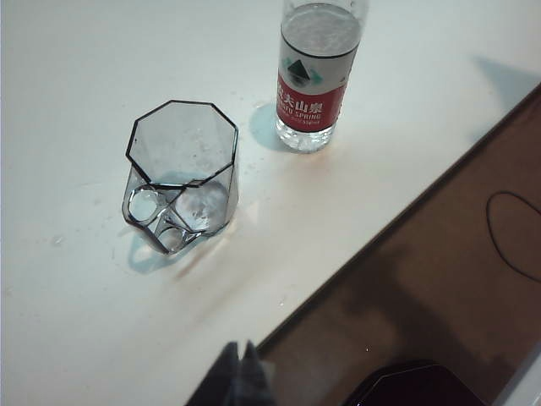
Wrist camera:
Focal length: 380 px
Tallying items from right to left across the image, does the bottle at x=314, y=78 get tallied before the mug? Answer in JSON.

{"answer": "yes"}

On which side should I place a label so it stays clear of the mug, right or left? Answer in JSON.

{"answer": "right"}

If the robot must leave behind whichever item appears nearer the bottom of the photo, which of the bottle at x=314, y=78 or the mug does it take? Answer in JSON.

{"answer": "the bottle"}

